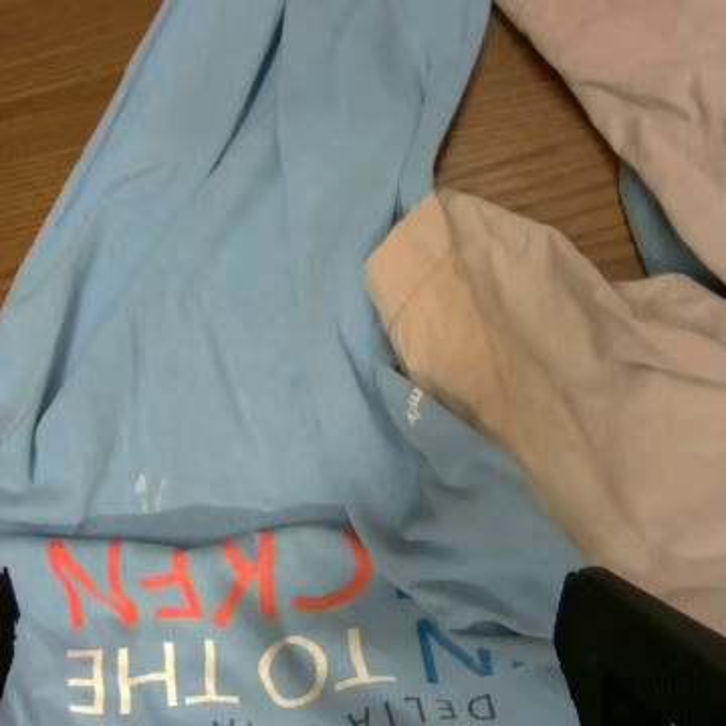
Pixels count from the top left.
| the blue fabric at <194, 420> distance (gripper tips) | 27.7 cm |
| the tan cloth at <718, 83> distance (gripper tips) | 32.3 cm |
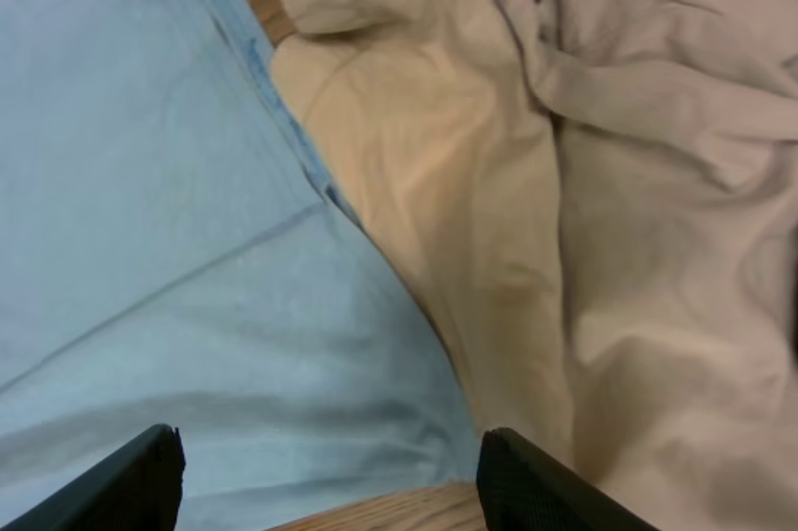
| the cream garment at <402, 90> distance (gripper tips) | 16.2 cm |
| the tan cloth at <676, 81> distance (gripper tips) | 14.4 cm |
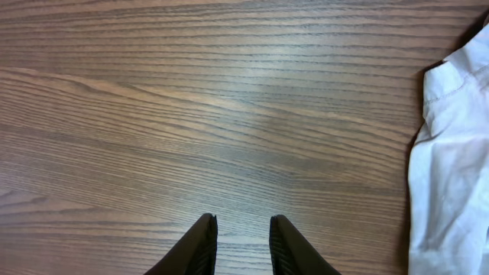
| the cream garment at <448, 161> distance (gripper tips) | 24.7 cm |
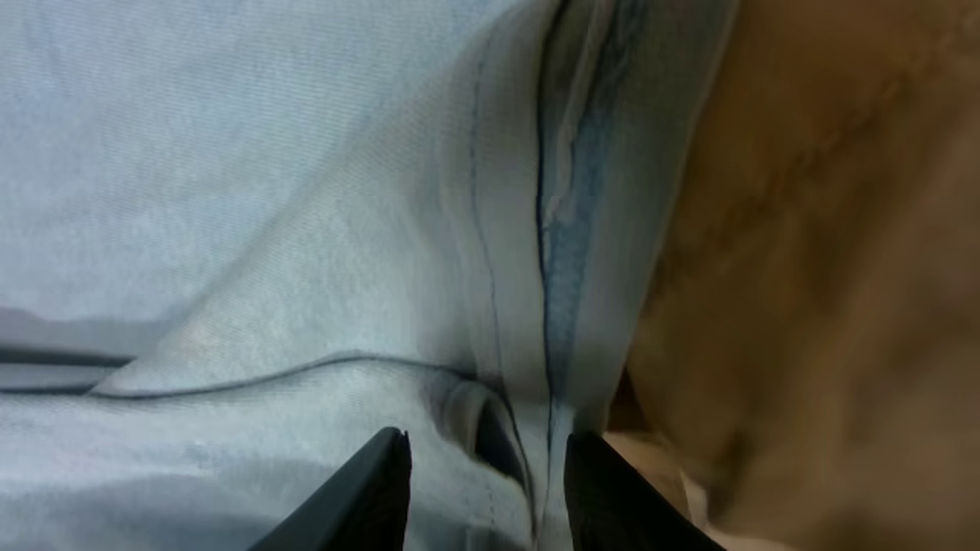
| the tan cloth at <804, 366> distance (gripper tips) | 6.0 cm |
